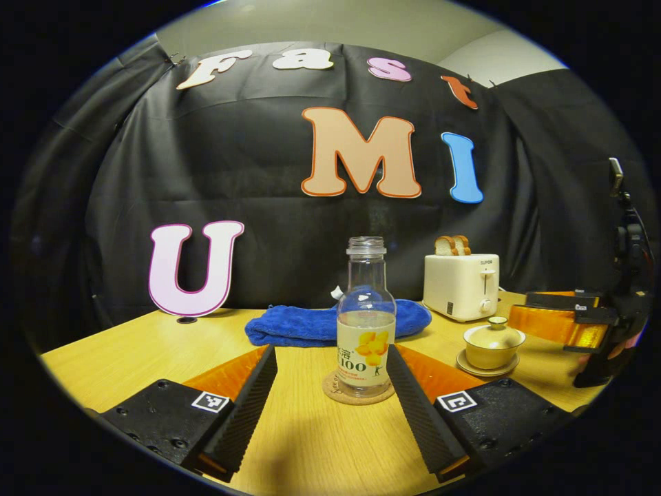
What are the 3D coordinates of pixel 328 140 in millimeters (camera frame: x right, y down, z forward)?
(-7, -346, 556)

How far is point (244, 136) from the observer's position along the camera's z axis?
0.52 meters

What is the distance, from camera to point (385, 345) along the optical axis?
17.9 cm

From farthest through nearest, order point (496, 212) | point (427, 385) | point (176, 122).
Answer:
point (496, 212), point (176, 122), point (427, 385)

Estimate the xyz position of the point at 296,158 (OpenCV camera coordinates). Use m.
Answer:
(-0.092, -0.276, 0.547)

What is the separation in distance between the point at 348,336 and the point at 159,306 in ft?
1.74

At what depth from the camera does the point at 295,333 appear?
0.33 metres

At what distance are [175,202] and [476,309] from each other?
2.612ft

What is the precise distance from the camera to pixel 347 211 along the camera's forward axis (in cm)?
57.9

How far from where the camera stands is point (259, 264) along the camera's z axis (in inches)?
21.59

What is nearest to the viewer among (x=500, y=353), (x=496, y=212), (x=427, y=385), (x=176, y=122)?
(x=427, y=385)

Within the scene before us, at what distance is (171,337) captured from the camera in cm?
31.8

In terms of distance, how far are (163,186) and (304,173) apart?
41.9 cm

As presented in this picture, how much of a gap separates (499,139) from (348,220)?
2.631ft

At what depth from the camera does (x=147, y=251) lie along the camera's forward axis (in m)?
0.47

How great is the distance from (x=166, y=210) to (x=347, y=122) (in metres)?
0.60

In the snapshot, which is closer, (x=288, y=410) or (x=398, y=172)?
(x=288, y=410)

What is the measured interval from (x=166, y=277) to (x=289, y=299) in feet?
1.13

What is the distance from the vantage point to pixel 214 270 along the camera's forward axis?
19.58 inches

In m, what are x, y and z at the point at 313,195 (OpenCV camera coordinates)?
(-0.044, -0.156, 0.557)

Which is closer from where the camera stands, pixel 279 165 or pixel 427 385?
pixel 427 385

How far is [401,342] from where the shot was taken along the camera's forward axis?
33.5cm

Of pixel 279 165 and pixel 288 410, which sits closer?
pixel 288 410
